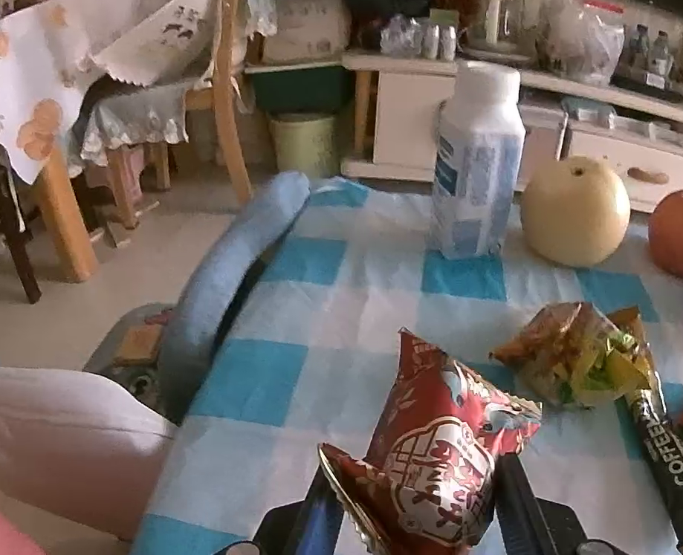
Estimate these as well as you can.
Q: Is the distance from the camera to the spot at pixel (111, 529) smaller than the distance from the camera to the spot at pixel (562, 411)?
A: no
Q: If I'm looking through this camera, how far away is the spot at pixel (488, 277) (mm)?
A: 295 millimeters
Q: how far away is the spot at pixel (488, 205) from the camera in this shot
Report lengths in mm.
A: 287 millimeters
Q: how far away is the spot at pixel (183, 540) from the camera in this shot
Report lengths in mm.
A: 157 millimeters
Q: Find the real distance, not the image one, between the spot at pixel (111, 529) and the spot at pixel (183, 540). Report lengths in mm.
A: 132 millimeters
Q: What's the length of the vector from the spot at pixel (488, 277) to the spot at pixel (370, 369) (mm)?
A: 115 millimeters
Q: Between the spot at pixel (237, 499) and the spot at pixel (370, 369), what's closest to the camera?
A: the spot at pixel (237, 499)
